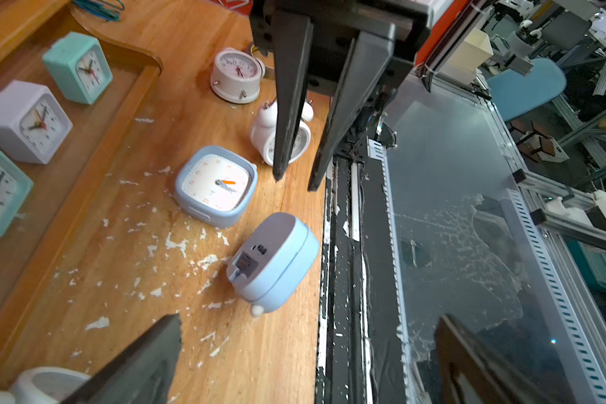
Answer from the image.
<question>Which word, right or left, makes 'the tiny square clock at <25, 120> is not to the ___ of the gripper' true from the camera's view?</question>
<answer>Right</answer>
<question>Between the tiny square clock at <25, 120> and the image centre, which has the larger pixel x-coordinate, the centre or the object?</question>
<answer>The centre</answer>
<question>Of the two sideways gaps around the teal clock at <74, 60>, is the gap to the left border the larger one?</question>
<answer>No</answer>
